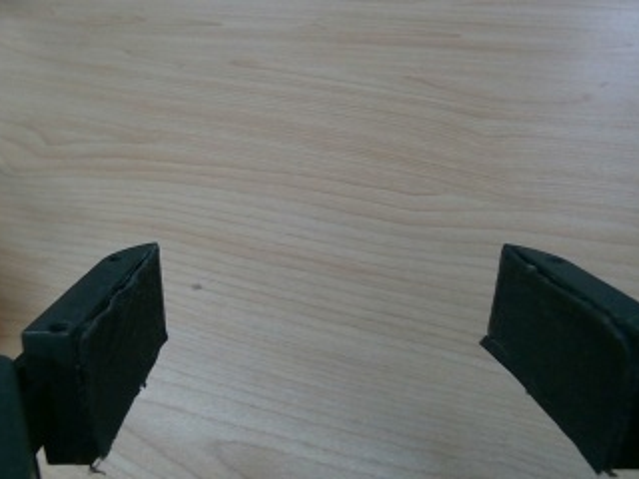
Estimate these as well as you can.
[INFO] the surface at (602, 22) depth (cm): 28.8
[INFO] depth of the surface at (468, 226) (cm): 18.6
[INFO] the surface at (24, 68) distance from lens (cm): 30.6
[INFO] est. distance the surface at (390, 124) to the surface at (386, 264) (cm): 9.3
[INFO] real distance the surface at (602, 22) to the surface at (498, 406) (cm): 27.2
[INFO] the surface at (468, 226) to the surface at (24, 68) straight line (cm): 32.9
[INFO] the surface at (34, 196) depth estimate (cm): 21.5
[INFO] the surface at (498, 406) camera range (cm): 13.8
